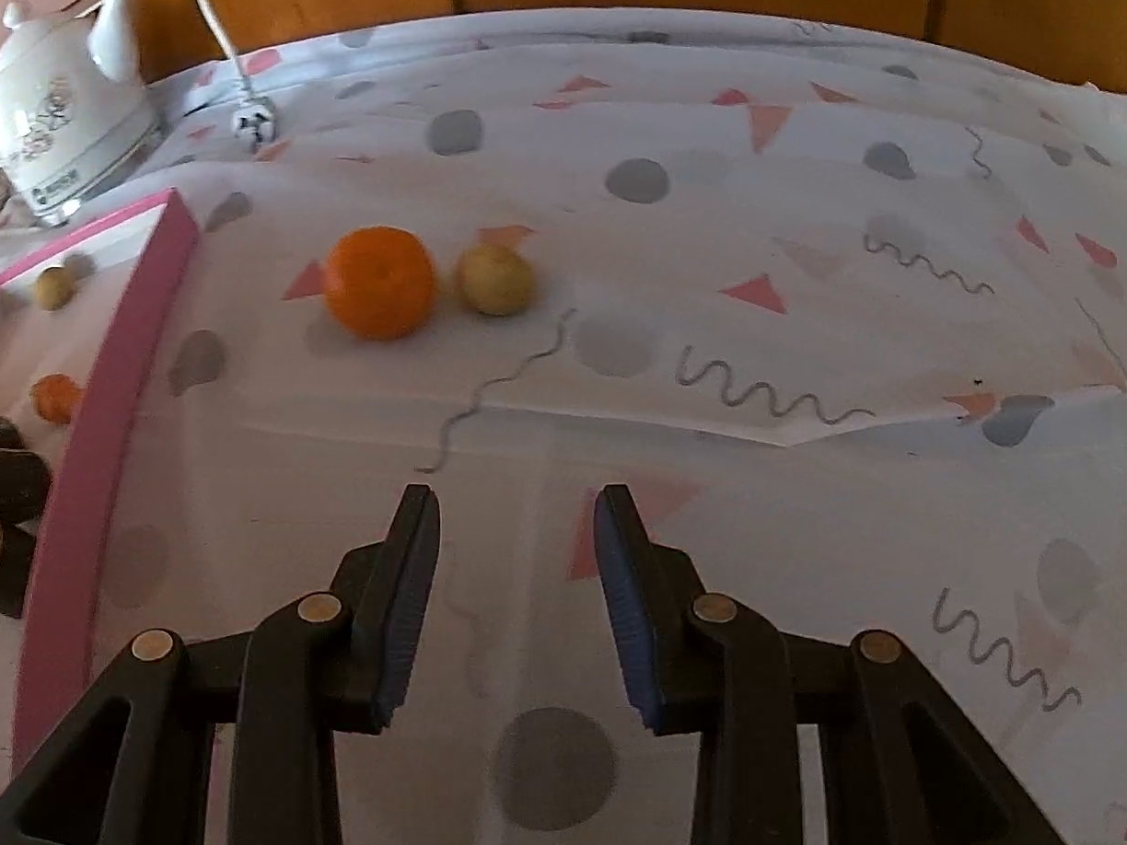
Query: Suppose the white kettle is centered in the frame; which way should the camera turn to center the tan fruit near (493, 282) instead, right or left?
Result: Right.
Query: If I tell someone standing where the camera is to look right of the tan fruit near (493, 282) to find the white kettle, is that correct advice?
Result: No.
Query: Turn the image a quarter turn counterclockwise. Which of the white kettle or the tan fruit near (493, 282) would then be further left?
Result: The white kettle.
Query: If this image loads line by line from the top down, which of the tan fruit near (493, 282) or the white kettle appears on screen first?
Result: The white kettle.
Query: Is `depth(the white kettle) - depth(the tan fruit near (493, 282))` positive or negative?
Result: Positive.
